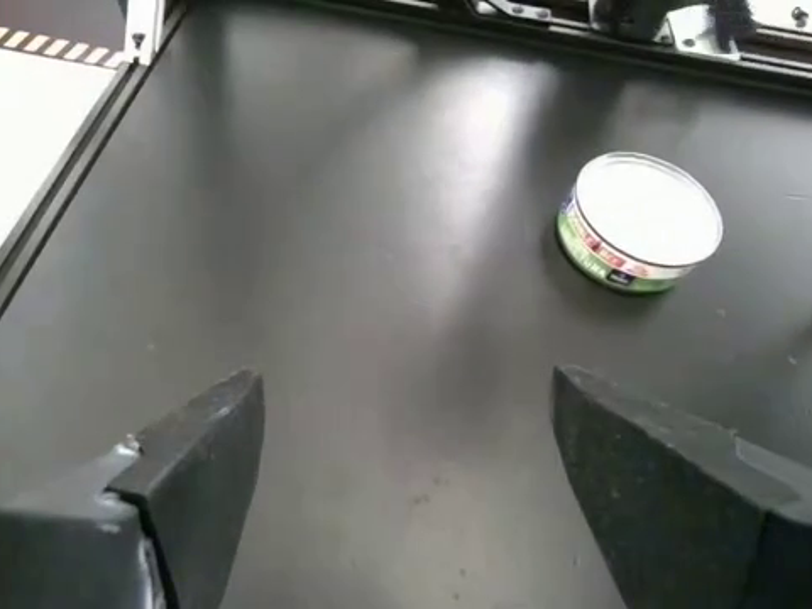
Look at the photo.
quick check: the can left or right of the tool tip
Right.
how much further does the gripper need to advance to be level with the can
21.5 centimeters.
